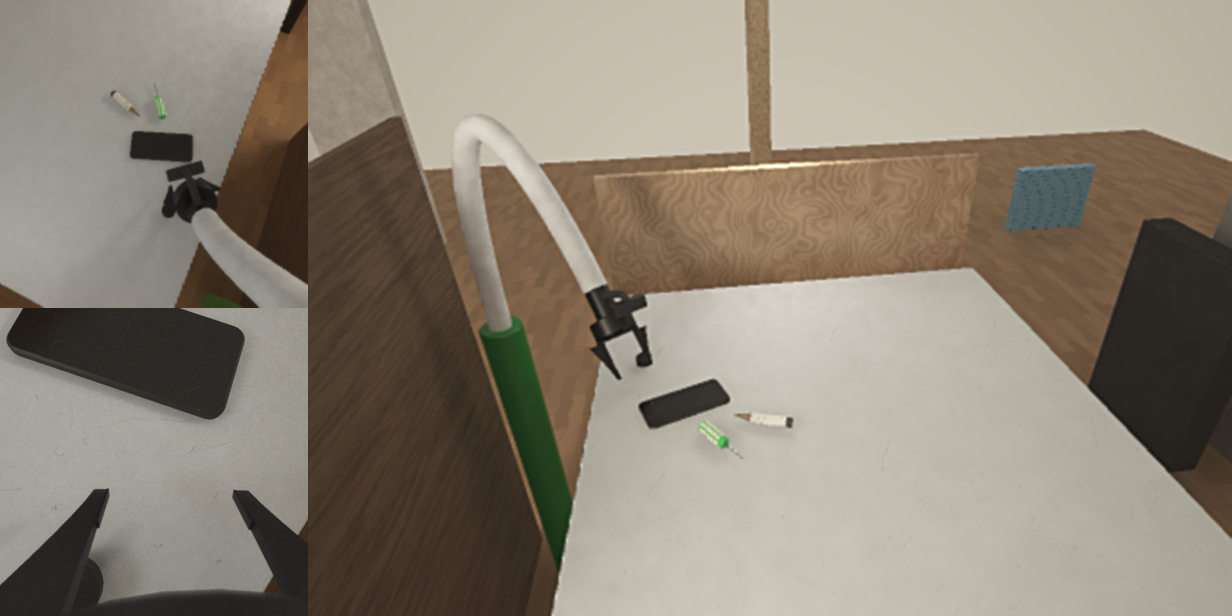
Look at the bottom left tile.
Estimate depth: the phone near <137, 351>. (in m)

0.160 m

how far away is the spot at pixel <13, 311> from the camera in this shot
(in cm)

17.2 cm

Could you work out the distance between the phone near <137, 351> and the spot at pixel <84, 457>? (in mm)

80 mm

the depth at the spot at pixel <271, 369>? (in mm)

173 mm

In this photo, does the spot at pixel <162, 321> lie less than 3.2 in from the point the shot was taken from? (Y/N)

N

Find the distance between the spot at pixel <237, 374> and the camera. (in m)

0.171 m

